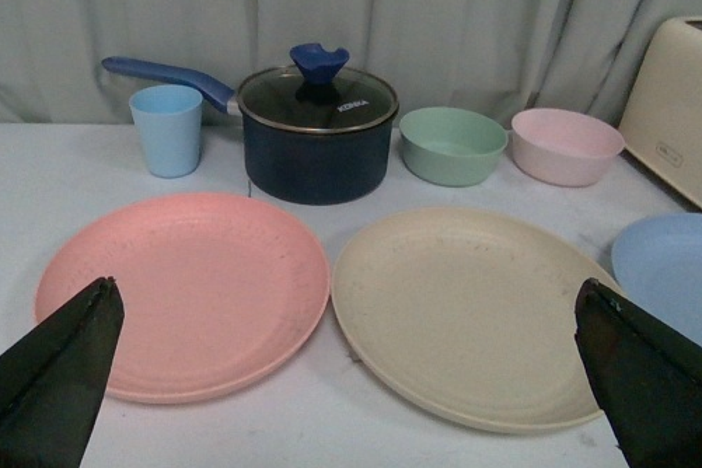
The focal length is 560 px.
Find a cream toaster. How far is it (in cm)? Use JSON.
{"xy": [676, 125], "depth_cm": 59.5}
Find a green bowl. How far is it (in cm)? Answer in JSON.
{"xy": [458, 136], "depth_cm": 67.1}
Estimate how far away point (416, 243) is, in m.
0.507
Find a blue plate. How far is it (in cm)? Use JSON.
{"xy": [673, 261], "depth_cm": 50.8}
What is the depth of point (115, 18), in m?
0.626
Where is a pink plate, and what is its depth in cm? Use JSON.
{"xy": [222, 275], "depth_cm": 48.6}
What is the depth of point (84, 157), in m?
0.651
